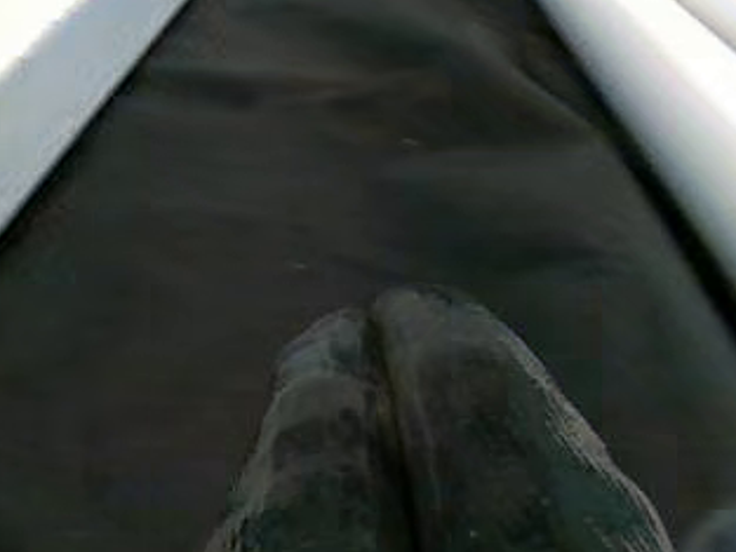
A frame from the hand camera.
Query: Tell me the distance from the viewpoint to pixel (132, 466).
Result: ~14.9 cm
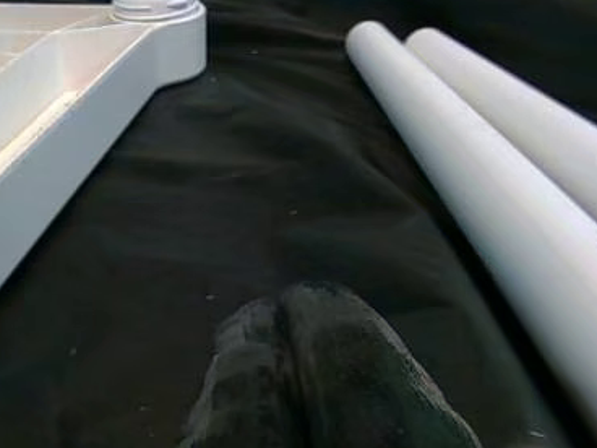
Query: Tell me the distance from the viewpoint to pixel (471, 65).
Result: ~31.5 cm
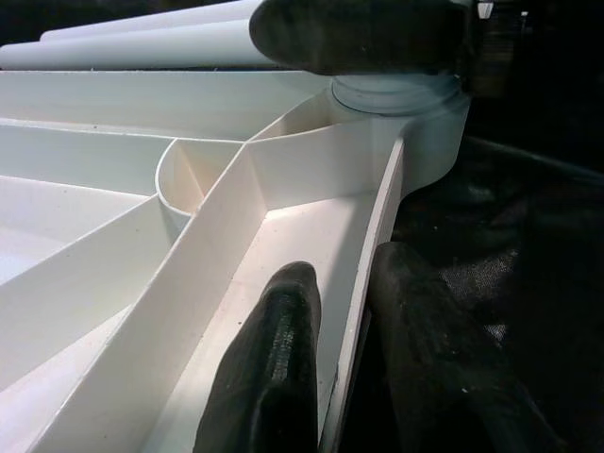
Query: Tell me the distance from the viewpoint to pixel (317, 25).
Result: ~10.7 cm
